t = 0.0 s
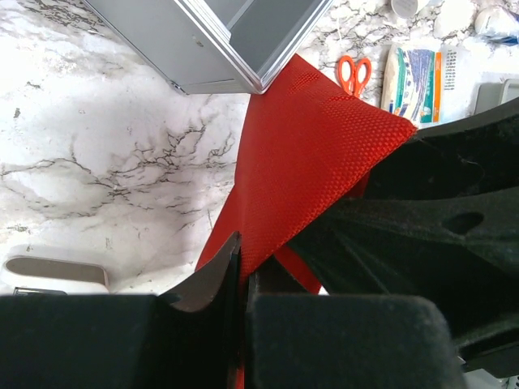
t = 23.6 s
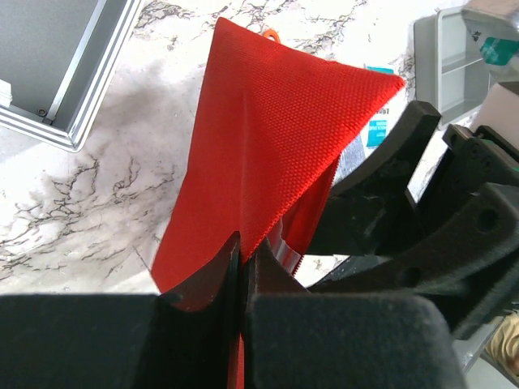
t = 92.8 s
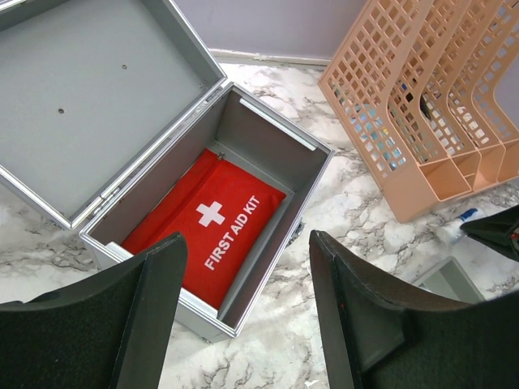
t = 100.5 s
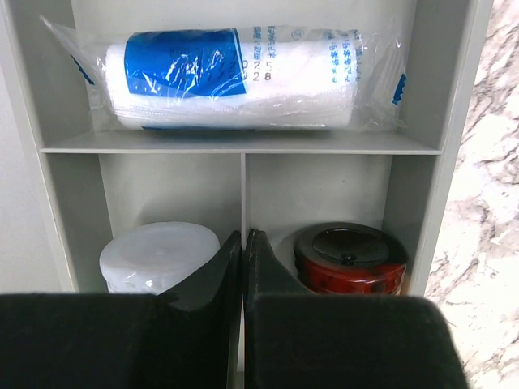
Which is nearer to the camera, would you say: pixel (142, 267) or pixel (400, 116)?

pixel (142, 267)

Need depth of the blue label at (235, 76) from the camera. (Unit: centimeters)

10.7

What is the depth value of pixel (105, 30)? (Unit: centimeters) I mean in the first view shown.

20.3

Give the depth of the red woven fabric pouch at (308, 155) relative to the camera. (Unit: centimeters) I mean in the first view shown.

10.4

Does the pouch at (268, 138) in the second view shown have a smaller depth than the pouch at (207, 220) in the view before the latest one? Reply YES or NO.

YES

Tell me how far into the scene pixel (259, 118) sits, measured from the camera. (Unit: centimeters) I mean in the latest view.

11.6

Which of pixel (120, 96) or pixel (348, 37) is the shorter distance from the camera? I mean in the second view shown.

pixel (120, 96)

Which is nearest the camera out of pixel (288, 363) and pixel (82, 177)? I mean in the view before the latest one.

pixel (82, 177)

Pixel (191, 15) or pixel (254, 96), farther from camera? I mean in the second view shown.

pixel (191, 15)

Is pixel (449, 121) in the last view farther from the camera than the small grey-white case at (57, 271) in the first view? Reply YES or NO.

NO

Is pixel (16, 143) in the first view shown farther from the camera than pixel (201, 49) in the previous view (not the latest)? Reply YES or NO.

NO

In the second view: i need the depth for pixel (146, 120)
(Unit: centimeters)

23.2

